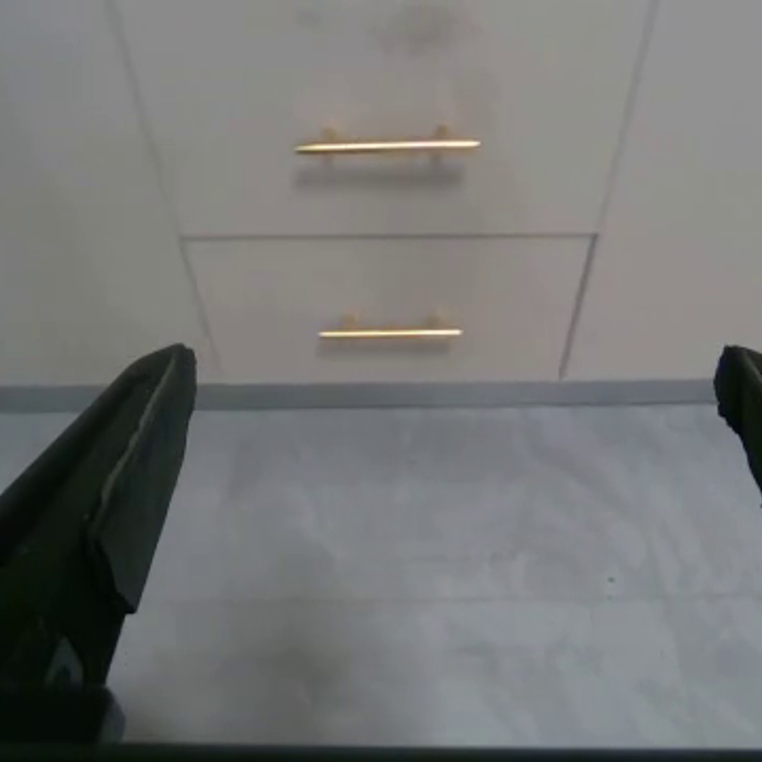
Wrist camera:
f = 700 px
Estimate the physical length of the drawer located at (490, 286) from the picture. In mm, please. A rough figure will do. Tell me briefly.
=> Approximately 370 mm.
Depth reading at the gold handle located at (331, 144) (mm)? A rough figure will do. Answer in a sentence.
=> It's about 540 mm away.
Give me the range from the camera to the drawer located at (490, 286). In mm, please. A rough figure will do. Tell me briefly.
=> Roughly 678 mm from the viewpoint.
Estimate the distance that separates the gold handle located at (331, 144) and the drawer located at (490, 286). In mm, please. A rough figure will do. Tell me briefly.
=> Somewhere around 217 mm.
